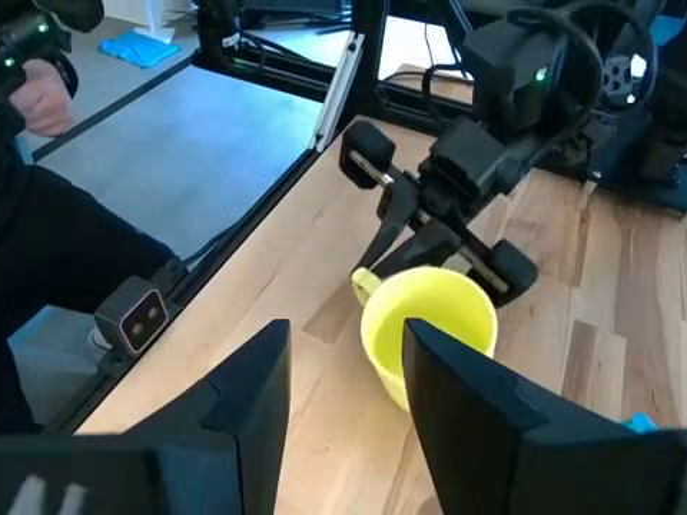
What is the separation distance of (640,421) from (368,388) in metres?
0.203

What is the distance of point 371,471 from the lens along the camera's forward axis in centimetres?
33.0

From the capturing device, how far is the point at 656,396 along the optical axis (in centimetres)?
39.5

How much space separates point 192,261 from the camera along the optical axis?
0.435 meters

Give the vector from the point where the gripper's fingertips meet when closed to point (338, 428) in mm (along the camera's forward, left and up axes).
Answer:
(239, 7, -110)

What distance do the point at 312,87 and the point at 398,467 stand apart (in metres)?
0.536

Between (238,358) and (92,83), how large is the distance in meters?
2.793

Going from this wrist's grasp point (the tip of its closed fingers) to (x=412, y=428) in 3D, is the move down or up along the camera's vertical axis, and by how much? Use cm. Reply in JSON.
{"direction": "down", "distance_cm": 11.1}

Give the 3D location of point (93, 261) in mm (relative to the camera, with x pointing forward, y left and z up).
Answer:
(785, 443, -6)

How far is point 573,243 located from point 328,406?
327 millimetres

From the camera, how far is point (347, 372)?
0.381 m

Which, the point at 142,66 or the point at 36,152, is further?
the point at 142,66

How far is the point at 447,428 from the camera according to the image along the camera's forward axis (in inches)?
3.19

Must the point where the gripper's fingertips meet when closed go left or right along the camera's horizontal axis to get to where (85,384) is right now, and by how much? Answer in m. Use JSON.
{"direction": "left", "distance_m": 0.206}

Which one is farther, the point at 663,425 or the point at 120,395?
the point at 663,425

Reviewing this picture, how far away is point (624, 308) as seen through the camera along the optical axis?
1.500 ft

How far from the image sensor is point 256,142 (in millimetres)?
2072

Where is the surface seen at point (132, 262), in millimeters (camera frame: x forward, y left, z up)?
(844, 399, -10)

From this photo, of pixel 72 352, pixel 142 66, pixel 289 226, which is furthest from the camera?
pixel 142 66

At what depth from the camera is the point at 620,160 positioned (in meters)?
0.570

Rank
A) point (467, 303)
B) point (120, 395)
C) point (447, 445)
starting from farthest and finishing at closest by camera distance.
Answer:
point (120, 395)
point (467, 303)
point (447, 445)

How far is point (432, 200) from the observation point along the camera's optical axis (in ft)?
1.138

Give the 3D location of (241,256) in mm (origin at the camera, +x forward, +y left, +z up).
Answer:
(457, 103, 1)

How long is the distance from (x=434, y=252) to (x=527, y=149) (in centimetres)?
9.8

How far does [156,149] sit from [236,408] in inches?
84.40

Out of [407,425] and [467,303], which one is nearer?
[467,303]

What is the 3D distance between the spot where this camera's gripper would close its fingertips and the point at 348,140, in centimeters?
26.7
